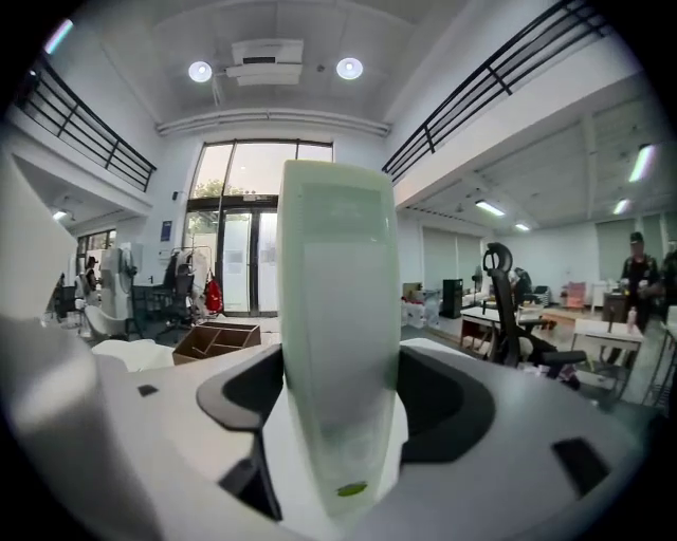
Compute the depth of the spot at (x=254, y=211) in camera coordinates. 10.6 ft
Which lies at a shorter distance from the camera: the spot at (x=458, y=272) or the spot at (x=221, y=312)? The spot at (x=221, y=312)
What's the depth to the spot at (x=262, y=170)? 10.9 ft
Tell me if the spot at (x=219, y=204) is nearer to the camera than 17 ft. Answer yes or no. Yes
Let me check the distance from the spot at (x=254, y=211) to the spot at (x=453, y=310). 17.7 ft
